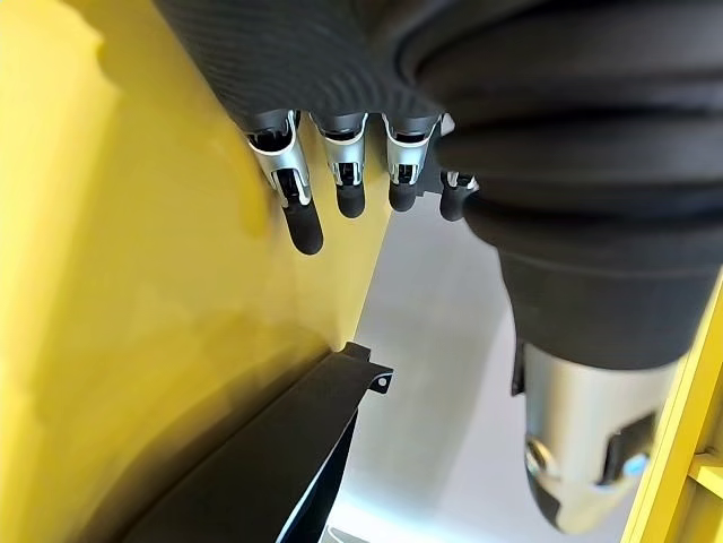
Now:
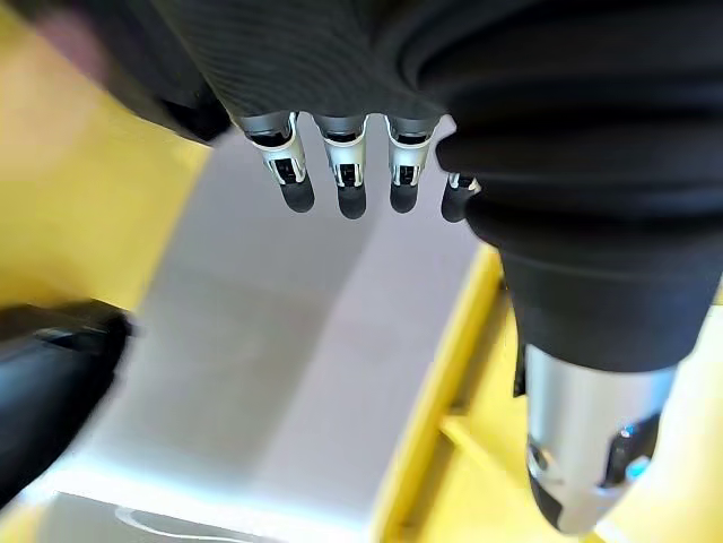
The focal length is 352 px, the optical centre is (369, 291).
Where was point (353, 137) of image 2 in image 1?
on the gripper
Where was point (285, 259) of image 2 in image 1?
[443, 292]
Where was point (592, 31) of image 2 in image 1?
on the gripper
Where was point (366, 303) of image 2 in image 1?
hidden
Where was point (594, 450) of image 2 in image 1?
on the gripper
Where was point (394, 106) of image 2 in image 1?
on the gripper
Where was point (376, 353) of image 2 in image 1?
hidden
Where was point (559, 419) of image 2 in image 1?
on the gripper
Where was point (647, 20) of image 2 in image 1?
on the gripper
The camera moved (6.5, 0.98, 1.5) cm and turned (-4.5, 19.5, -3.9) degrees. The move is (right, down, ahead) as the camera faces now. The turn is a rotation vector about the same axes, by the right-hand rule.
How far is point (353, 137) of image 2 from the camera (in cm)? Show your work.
In image 1: it moves with the camera, so can't triangulate
Estimated depth ≈ 15.0 cm
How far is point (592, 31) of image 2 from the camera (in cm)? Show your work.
In image 1: it moves with the camera, so can't triangulate
Estimated depth ≈ 4.2 cm
